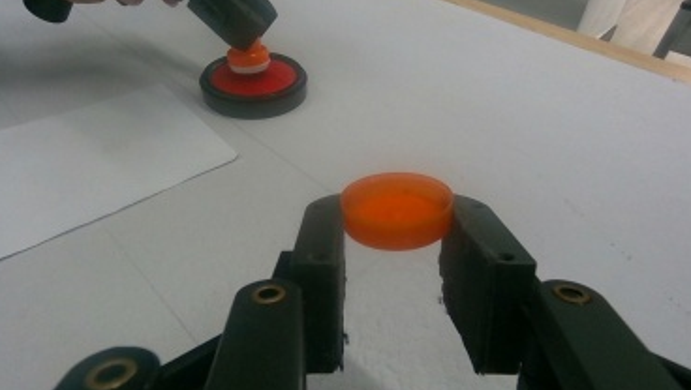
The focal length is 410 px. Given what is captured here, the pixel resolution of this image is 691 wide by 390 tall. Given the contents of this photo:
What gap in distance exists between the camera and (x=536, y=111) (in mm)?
277

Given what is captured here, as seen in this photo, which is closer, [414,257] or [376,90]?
[414,257]

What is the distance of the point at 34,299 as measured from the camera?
159 mm

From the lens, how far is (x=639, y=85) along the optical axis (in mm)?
311

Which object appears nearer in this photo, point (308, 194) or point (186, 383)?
point (186, 383)

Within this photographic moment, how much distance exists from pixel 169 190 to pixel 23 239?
0.206 feet

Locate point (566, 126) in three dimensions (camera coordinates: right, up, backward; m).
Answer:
(0.145, 0.045, -0.264)

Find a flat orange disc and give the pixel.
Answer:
[397, 209]

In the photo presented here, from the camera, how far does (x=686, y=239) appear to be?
19.4 centimetres

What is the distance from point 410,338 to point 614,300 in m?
0.091

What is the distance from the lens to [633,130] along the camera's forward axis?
0.264 meters

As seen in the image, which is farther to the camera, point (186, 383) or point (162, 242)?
point (162, 242)

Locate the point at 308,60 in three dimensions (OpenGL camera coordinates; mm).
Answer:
(-28, 103, -318)

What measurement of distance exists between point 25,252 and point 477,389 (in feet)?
0.626

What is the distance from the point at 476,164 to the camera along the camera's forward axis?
0.760 ft

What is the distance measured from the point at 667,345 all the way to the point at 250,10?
0.257 meters

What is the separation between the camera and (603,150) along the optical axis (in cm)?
24.5

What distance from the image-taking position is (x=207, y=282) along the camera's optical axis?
16.8 centimetres
